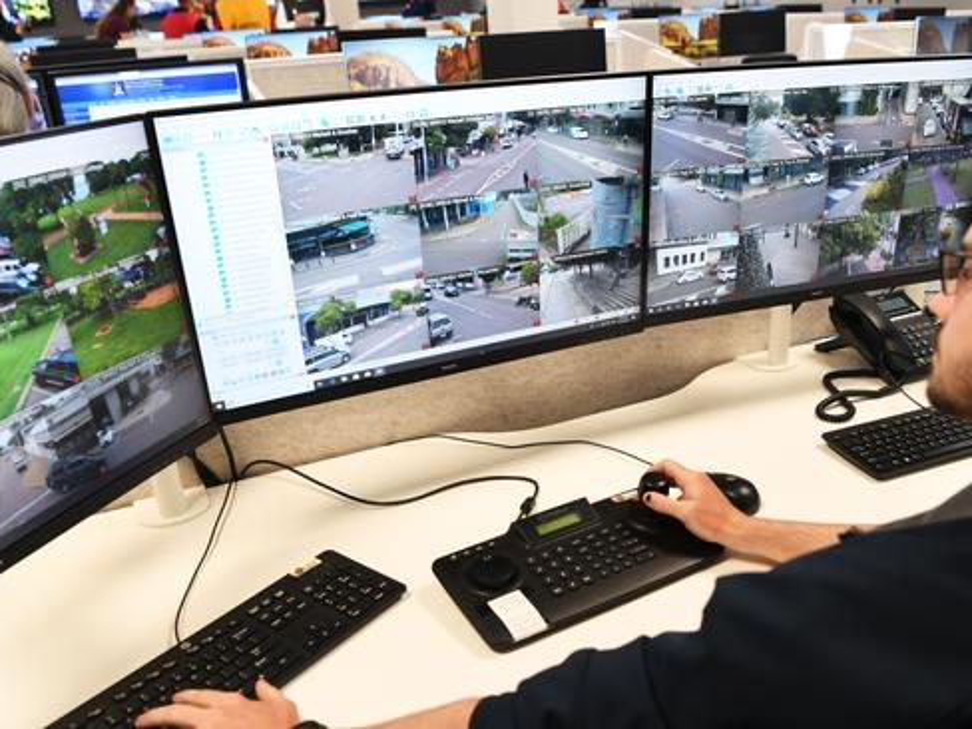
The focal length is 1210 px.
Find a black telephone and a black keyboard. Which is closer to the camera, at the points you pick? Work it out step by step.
Black telephone: at (887, 333), depth ≈ 187.2 cm
Black keyboard: at (909, 443), depth ≈ 163.2 cm
Compare the depths: 163.2 < 187.2
Answer: black keyboard
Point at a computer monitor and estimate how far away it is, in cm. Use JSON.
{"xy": [403, 232], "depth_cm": 144.9}
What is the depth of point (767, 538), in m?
1.404
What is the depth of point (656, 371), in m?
1.875
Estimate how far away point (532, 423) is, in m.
1.790
